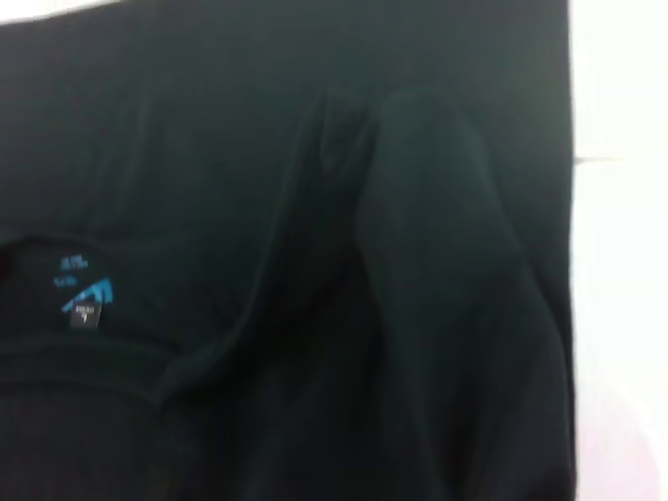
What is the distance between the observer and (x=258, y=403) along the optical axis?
0.867ft

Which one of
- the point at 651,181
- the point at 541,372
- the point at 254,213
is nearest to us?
the point at 541,372

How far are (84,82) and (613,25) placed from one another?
326 mm

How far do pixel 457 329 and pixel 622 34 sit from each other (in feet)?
0.601

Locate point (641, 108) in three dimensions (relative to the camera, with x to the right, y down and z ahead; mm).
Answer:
(137, -66, 292)

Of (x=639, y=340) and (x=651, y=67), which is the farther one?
(x=651, y=67)

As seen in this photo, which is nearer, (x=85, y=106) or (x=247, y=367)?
(x=247, y=367)

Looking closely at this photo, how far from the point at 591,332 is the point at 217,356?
15.5 centimetres

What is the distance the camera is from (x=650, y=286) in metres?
0.246

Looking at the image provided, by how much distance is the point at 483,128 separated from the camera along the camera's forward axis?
0.310m

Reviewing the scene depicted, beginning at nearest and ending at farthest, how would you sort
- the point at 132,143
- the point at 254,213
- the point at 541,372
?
the point at 541,372 < the point at 254,213 < the point at 132,143

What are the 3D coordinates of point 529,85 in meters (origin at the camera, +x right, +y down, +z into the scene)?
(0.094, -0.084, 0.317)

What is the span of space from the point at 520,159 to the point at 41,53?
35.8 centimetres

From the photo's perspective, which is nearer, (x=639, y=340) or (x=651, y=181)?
(x=639, y=340)

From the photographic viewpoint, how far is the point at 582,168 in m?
0.282

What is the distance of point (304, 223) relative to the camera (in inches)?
11.80

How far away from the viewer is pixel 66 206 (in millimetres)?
364

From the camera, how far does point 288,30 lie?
39.6cm

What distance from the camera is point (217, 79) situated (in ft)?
1.276

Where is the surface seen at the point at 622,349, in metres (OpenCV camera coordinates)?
(0.104, 0.036, 0.236)

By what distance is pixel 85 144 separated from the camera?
0.390 metres

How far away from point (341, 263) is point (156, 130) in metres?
0.163

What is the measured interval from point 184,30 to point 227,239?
0.187m
